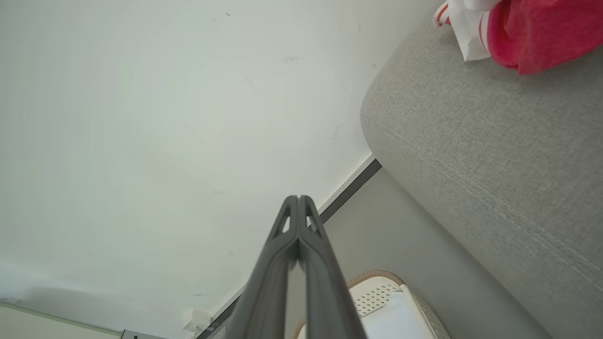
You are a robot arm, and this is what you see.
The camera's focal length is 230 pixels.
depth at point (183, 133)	608 millimeters
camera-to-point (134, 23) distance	470 millimeters
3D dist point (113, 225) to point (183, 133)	405 millimeters
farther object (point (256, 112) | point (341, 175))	point (341, 175)
